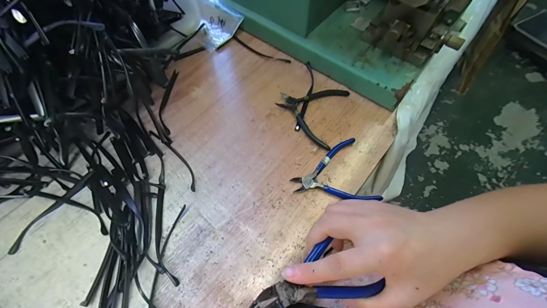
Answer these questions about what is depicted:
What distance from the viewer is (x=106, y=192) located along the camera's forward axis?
13.86 inches

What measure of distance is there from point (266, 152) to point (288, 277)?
0.222 m

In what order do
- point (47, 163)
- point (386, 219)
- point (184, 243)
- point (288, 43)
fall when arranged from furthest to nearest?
point (288, 43), point (47, 163), point (184, 243), point (386, 219)

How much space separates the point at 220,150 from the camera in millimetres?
392

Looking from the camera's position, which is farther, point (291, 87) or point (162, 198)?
point (291, 87)

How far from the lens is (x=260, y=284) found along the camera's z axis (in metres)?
0.306

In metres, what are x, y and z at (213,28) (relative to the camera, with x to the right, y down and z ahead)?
(-0.124, -0.258, 0.514)

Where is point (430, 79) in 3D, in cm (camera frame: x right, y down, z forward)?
(28.8, -13.6, 45.5)

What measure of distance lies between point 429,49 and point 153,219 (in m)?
0.491

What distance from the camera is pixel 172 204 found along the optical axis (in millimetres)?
353

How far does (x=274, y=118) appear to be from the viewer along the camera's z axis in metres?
0.422

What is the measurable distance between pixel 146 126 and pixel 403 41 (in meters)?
0.436

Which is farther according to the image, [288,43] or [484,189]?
[484,189]

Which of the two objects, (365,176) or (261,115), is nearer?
(365,176)

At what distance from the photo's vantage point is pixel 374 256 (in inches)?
7.28

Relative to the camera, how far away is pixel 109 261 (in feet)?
1.031

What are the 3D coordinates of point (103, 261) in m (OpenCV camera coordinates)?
(-0.215, 0.135, 0.315)

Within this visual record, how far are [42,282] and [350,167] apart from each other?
1.412 ft

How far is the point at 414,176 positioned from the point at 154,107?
117.7cm

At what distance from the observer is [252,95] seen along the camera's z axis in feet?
1.466

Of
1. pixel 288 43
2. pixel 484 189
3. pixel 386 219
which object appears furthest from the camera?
pixel 484 189

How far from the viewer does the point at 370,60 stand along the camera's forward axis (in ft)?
1.397

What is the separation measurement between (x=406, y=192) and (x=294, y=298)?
3.641ft
